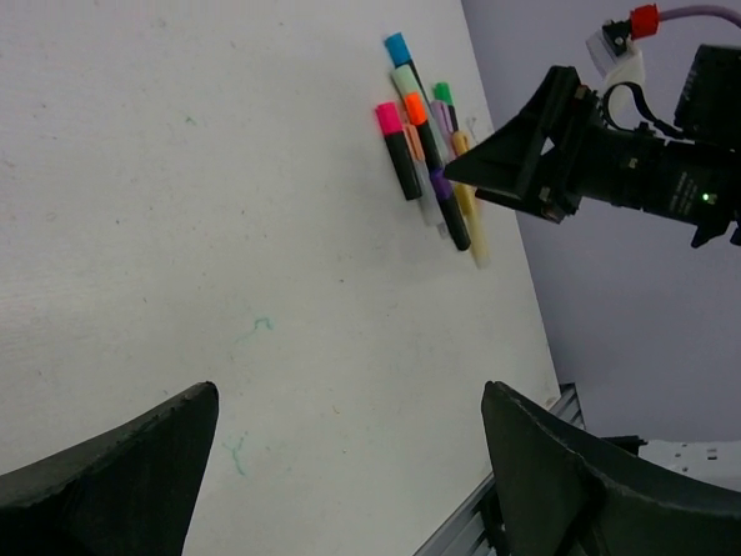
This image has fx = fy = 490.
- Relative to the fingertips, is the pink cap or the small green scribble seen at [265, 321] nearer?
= small green scribble
